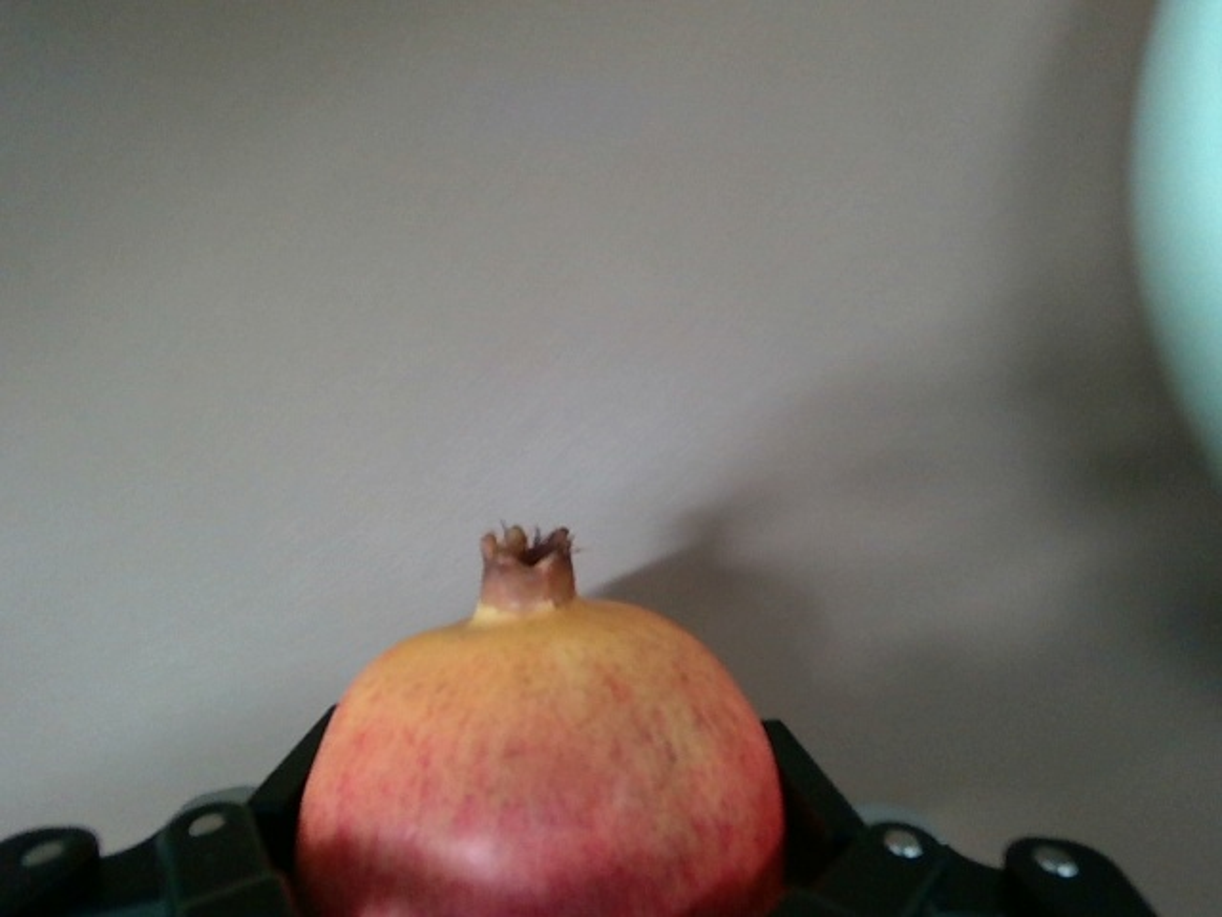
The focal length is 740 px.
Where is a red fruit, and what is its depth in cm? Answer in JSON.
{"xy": [548, 755], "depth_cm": 9.9}
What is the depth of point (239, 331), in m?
0.216
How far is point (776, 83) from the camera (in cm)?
17.5
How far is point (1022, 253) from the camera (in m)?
0.159
